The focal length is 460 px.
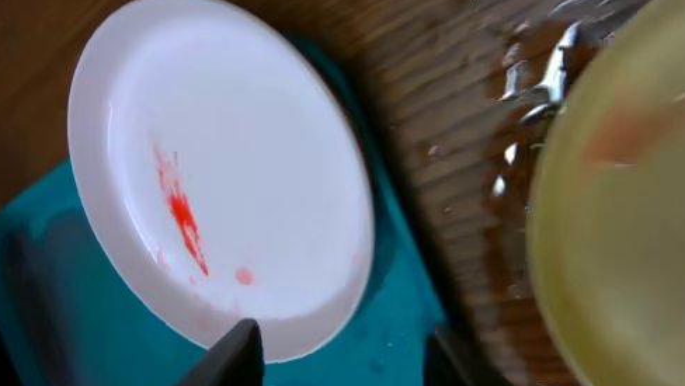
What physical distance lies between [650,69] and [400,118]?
91 mm

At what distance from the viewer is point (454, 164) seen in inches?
7.48

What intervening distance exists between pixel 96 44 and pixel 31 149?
0.170 meters

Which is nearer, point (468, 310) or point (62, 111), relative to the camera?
point (468, 310)

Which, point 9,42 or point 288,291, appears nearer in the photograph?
point 288,291

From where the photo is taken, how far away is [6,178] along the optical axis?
369 millimetres

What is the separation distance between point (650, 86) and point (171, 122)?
0.212 m

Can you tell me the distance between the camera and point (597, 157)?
15.5 centimetres

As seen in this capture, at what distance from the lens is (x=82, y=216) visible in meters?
0.326

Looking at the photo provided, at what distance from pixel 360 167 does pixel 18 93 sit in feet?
0.961

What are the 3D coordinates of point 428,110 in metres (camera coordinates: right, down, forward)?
(0.036, -0.035, 0.189)

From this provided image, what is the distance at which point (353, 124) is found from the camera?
0.650ft

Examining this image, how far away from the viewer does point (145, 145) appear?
0.822 ft

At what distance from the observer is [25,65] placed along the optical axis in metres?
0.320

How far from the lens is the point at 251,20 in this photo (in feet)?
0.576

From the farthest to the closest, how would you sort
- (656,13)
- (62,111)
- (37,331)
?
(37,331)
(62,111)
(656,13)

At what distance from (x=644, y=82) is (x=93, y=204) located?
0.907ft

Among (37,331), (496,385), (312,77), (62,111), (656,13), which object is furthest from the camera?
(37,331)

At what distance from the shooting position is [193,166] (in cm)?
24.4

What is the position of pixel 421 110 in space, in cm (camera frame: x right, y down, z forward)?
(3.3, -3.5, 19.1)

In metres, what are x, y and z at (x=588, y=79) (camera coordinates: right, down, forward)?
(0.082, -0.038, 0.149)

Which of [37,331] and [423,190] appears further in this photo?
[37,331]

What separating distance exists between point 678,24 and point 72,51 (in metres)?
0.321
